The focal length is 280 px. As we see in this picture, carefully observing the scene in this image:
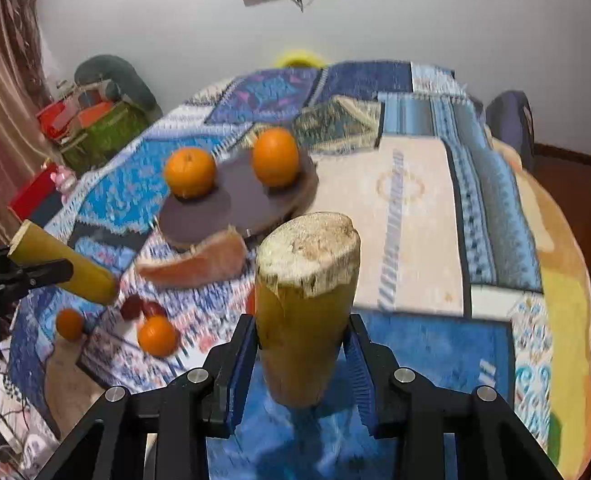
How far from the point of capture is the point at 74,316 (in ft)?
0.750

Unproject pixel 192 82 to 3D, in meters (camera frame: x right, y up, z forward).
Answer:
(-0.569, 0.886, 1.317)

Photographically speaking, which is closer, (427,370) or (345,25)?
(427,370)

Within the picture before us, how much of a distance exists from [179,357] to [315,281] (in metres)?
0.168

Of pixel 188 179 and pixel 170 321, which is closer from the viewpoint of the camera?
pixel 170 321

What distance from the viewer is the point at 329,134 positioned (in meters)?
0.410

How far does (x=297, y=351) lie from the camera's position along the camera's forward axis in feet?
0.332

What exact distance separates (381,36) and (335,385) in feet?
4.510

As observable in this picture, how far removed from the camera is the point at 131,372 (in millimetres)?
188

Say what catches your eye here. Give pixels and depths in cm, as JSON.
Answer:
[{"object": "pale wedge", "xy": [192, 263], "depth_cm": 22.5}]

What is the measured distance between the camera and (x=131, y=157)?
50.9 cm

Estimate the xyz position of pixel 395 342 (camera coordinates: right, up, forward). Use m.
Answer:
(0.070, -0.071, 0.179)

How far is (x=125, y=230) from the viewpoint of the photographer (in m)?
0.344

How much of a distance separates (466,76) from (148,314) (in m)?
1.525

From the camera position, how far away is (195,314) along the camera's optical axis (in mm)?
224

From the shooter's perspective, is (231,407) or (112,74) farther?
(112,74)

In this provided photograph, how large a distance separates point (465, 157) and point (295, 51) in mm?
1188

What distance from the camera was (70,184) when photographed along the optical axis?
0.777m
